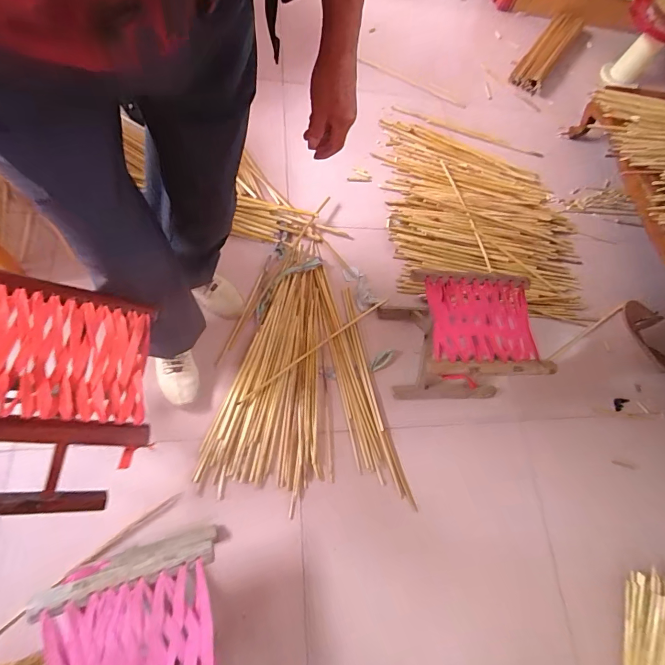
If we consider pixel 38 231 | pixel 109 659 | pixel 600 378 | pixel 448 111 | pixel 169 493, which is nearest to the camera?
pixel 109 659

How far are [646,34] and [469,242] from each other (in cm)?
122.9

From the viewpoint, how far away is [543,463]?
41.30 inches

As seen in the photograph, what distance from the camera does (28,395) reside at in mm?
465

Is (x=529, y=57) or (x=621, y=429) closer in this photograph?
(x=621, y=429)

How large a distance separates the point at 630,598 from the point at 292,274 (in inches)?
41.10

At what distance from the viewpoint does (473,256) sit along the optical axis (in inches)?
44.47

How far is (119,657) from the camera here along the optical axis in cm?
57.8

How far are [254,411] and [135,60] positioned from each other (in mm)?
692

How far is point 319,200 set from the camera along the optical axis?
1.127 meters

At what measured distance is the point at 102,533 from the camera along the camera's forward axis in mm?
742

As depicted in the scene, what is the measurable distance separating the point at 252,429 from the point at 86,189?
572 millimetres

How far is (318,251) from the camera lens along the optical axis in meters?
1.064

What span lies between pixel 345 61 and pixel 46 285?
495 millimetres

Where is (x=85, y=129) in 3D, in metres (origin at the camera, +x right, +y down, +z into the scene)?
(-0.293, -0.240, 0.455)

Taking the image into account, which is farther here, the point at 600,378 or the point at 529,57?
the point at 529,57

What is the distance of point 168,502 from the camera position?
0.787m

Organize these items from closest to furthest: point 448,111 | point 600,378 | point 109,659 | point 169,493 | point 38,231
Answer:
1. point 109,659
2. point 169,493
3. point 38,231
4. point 600,378
5. point 448,111

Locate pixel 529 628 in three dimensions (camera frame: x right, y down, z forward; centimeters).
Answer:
(44.6, 66.8, 86.7)

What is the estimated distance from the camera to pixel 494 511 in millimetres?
1056

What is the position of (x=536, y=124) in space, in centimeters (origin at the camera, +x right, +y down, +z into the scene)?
(77.4, -79.2, 145.8)

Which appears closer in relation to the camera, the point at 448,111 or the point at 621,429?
the point at 621,429

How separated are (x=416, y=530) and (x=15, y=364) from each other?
79.2cm
